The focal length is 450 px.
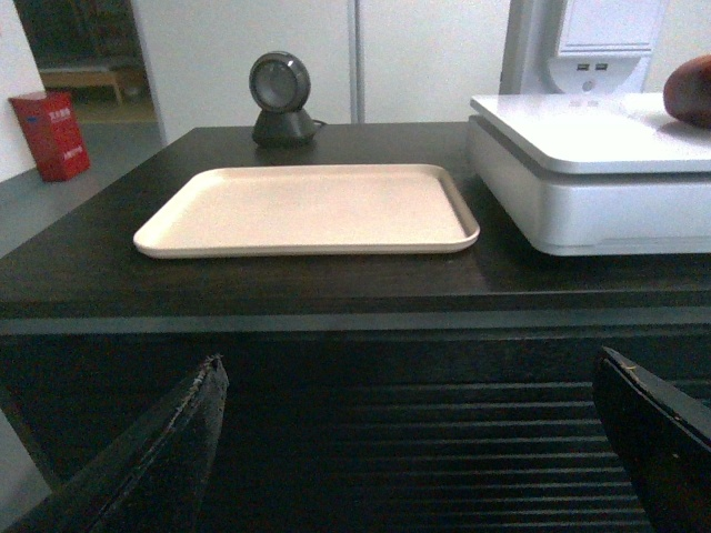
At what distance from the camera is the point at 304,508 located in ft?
1.371

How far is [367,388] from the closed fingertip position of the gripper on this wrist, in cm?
26.4

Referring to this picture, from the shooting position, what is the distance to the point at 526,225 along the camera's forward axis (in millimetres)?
356

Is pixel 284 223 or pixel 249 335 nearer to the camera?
pixel 249 335

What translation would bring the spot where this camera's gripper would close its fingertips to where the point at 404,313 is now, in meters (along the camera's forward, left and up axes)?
(0.230, -0.019, -0.004)

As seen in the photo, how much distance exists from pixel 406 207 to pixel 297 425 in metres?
0.239

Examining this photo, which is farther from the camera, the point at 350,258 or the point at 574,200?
the point at 350,258

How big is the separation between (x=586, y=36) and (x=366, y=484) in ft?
1.892

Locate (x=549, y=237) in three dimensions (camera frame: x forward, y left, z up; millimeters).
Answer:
(328, -133, 29)

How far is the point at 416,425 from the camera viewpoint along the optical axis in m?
0.376

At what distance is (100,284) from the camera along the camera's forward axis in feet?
1.146

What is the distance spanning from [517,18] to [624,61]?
15.3 centimetres

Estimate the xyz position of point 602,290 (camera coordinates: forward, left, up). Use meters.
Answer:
(0.321, -0.170, -0.010)

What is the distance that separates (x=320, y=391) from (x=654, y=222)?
0.911ft

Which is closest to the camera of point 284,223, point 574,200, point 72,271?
point 574,200

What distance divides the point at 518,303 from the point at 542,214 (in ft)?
0.224

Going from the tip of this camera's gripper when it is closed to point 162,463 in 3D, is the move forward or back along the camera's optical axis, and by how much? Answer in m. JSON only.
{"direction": "back", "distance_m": 0.026}

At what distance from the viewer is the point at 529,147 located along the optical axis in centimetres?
34.6

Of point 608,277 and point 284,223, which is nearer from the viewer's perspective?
point 608,277

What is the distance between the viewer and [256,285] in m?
0.342

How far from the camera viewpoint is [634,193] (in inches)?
12.19

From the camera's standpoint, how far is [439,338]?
34.1 cm

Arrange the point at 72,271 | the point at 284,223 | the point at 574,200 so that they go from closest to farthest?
the point at 574,200 < the point at 72,271 < the point at 284,223

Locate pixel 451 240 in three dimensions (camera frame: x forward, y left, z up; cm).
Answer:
(39.5, -7.4, 3.2)

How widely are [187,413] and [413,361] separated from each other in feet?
0.908

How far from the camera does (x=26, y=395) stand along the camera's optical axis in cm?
37.0

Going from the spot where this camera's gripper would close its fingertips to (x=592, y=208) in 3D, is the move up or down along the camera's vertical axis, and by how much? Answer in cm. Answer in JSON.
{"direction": "up", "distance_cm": 7.1}
